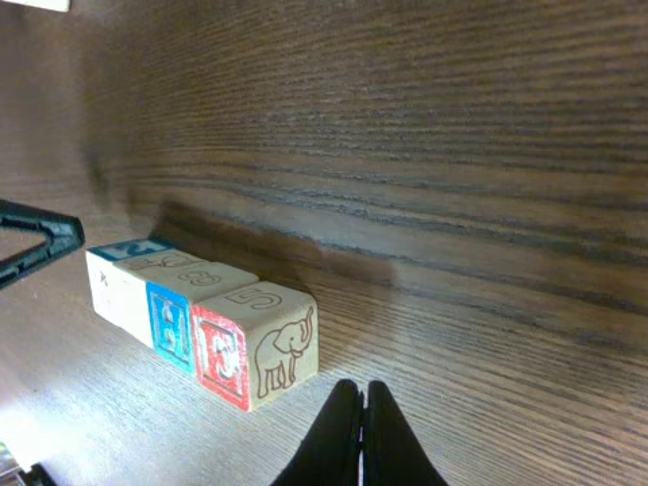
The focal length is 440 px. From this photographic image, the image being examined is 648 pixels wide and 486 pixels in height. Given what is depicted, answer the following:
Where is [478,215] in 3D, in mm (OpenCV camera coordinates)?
(40, -7, 109)

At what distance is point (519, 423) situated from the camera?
11.1 cm

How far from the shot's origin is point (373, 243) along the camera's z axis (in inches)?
5.30

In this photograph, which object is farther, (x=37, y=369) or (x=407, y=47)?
(x=37, y=369)

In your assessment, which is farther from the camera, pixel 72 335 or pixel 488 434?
pixel 72 335

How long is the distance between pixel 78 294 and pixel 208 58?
0.758 feet

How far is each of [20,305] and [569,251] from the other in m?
0.509

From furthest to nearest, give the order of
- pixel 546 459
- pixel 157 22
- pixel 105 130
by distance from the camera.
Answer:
1. pixel 105 130
2. pixel 157 22
3. pixel 546 459

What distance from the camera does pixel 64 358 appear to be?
0.386 meters

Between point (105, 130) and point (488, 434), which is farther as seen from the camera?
point (105, 130)

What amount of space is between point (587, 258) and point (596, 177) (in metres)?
0.018

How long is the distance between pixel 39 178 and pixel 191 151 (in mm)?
215

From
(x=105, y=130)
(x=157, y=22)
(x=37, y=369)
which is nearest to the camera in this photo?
(x=157, y=22)

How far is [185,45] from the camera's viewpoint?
0.186m

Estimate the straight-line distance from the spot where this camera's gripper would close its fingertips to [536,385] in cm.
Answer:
4.7

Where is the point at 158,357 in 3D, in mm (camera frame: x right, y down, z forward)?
(-93, 64, 255)

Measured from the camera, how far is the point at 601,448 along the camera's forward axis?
97mm

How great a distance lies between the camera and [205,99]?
0.182m

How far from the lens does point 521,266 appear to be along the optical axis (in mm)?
103

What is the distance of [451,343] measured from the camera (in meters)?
0.121

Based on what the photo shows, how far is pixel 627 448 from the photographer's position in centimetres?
9.3

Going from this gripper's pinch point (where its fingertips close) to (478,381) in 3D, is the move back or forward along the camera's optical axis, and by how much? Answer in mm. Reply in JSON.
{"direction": "forward", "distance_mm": 22}

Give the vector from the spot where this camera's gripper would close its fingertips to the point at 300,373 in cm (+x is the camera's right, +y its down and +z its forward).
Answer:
(-1.5, 1.0, 5.8)

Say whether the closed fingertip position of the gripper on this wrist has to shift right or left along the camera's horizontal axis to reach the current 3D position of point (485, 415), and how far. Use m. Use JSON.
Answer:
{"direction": "right", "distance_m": 0.037}

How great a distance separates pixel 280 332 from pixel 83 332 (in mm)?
259

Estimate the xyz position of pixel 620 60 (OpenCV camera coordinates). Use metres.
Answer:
(0.059, -0.037, 0.082)

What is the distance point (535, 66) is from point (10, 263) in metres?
0.245
